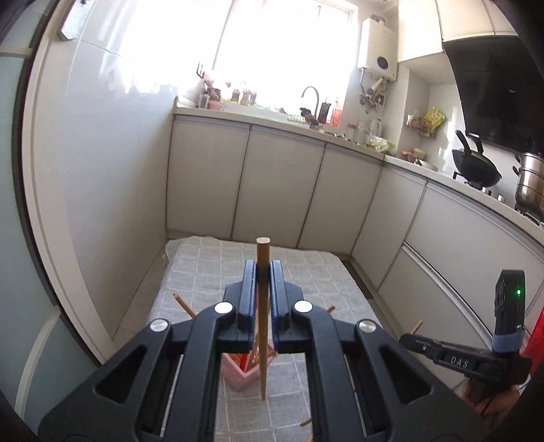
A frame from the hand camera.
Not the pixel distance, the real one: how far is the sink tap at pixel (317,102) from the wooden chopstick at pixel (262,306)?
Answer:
Approximately 156.9 centimeters.
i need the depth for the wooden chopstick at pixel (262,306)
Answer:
Approximately 11.0 centimeters.
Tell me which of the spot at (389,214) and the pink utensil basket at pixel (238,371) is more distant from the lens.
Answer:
The spot at (389,214).
